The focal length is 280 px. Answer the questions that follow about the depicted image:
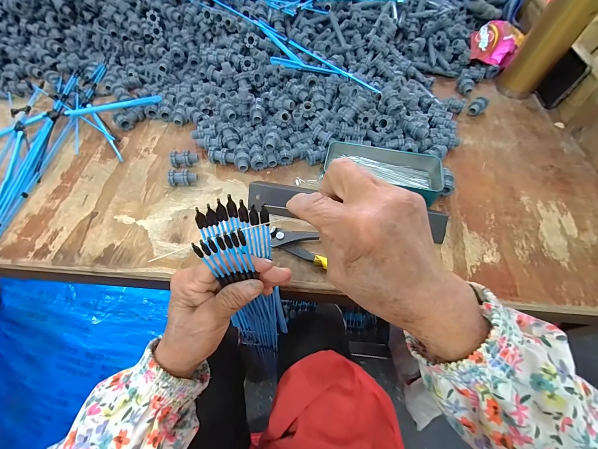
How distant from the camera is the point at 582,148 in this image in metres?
0.435

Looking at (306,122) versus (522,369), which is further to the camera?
(306,122)

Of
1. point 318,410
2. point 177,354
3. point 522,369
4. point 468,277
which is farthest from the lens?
point 318,410

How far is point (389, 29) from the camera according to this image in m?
0.504

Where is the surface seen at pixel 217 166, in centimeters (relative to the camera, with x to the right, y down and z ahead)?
(-12.2, -8.7, 41.3)

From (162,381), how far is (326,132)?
350 mm

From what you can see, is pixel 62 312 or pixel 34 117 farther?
pixel 62 312

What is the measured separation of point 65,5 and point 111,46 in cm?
12.7

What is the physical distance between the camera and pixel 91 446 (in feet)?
0.709

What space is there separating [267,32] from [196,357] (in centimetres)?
52.2

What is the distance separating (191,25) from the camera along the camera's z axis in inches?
20.51

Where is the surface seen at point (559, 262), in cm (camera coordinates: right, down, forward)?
(31.3, 4.6, 33.2)

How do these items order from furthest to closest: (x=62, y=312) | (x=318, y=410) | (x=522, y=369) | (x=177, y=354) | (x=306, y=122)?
1. (x=62, y=312)
2. (x=306, y=122)
3. (x=318, y=410)
4. (x=177, y=354)
5. (x=522, y=369)

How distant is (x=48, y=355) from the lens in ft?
2.151

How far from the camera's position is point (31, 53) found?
538 mm

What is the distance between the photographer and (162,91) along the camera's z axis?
0.478m

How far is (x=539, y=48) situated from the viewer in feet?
1.483

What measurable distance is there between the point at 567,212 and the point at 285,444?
488 mm

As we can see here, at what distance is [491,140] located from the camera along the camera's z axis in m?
0.448

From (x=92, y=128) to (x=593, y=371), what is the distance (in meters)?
1.673

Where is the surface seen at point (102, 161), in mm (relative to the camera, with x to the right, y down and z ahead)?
(-299, -95, 420)

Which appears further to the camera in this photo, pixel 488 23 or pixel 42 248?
pixel 488 23

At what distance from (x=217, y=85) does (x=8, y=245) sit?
0.368 meters
